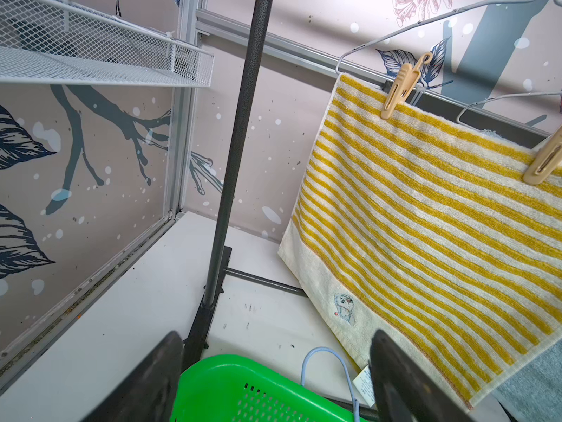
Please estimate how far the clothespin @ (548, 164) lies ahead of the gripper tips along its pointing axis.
Around 0.131 m to go.
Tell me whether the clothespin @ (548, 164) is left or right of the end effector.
Pretty sure it's right.
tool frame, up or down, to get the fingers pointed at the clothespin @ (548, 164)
In the gripper's frame, the vertical direction toward the clothespin @ (548, 164) is up.
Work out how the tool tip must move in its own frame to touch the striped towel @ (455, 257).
Go 0.200 m to the right, 0.077 m down and 0.148 m forward.
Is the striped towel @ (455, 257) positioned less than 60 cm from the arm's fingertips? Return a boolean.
true
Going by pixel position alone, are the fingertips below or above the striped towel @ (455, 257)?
The fingertips appear below the striped towel @ (455, 257) in the image.
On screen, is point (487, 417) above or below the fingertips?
Point (487, 417) appears below the fingertips in the photo.
